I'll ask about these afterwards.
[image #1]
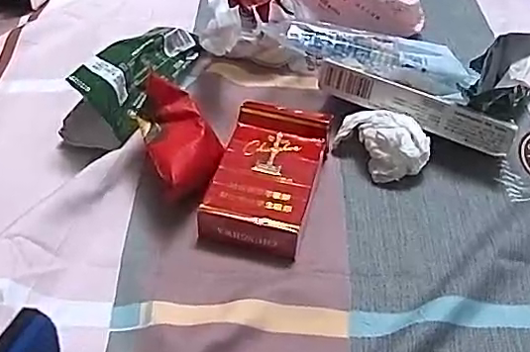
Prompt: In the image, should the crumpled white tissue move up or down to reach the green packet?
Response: Up.

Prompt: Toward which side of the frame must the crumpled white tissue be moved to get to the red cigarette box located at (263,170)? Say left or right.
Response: Left.

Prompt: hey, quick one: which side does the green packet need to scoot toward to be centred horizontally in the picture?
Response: Right.

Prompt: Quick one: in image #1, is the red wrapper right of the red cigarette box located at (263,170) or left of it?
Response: Left.

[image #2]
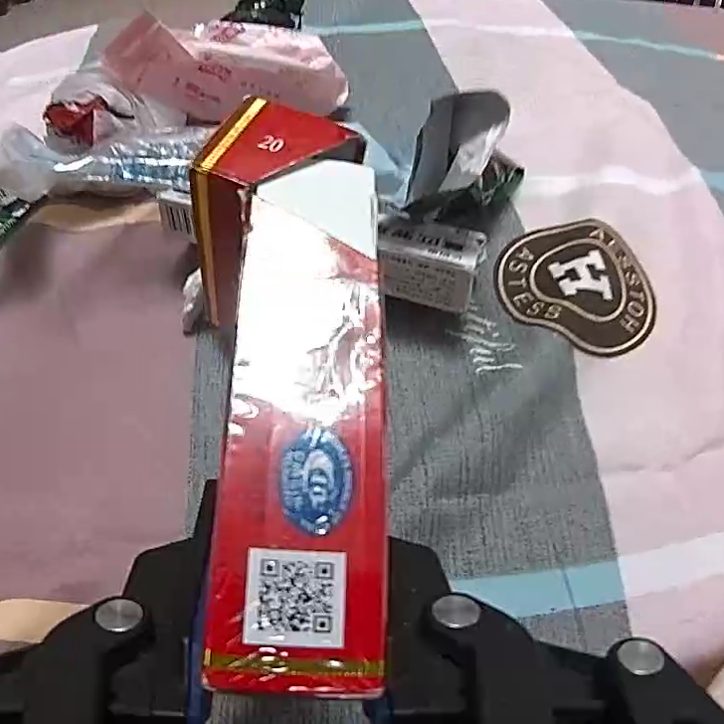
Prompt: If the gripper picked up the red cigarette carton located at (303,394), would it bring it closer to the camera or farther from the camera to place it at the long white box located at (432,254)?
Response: Farther.

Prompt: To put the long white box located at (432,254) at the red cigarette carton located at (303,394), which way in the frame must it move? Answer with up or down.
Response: Down.

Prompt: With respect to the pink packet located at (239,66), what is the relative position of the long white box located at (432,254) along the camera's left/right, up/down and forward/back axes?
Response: Right 8.1 centimetres, down 11.6 centimetres, back 8.2 centimetres.

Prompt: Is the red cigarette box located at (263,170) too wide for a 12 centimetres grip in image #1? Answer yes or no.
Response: No.

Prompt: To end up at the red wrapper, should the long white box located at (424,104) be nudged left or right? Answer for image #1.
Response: Left.

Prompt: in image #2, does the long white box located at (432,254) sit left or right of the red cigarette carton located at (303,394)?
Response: Right.

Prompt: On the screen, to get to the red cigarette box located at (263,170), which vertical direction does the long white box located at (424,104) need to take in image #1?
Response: Down.

